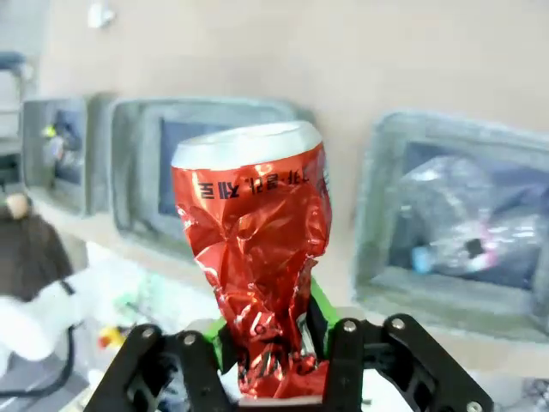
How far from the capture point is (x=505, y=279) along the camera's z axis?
1.057 feet

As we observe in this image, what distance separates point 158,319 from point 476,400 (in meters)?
0.850

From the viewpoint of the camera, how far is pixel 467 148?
30.1 centimetres

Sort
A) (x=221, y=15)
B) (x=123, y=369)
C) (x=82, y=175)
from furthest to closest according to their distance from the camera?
(x=82, y=175) > (x=221, y=15) > (x=123, y=369)

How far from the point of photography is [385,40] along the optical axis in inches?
12.82

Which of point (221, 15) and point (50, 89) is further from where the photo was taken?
point (50, 89)

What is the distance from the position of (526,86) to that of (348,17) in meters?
0.242

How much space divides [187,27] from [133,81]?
0.138 metres

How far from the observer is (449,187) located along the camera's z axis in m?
0.312

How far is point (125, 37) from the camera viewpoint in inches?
18.20

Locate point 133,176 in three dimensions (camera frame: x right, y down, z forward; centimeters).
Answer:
(-22.7, -6.1, 47.5)

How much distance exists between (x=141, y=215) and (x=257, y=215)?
1.477 feet

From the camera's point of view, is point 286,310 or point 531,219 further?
point 531,219

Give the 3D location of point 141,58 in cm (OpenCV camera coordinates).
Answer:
(-22.6, -26.6, 45.9)

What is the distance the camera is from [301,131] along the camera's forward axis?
0.338 ft

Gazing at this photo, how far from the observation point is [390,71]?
0.334 m

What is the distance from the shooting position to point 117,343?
0.831 m

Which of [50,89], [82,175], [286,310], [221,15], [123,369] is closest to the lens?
[123,369]

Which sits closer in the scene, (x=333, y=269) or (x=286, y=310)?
(x=286, y=310)

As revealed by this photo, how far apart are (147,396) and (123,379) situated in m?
0.011

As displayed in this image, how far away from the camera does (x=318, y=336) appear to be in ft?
0.394

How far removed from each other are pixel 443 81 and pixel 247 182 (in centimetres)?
33.5

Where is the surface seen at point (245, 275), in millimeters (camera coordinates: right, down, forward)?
(-10, 22, 111)
